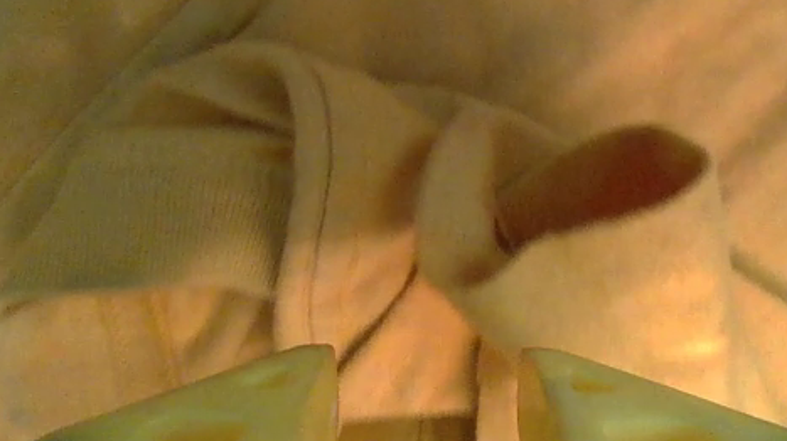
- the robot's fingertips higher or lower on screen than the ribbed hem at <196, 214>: Lower.
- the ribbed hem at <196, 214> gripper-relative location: 3.8 cm to the left, then 1.4 cm up, then 2.1 cm forward.
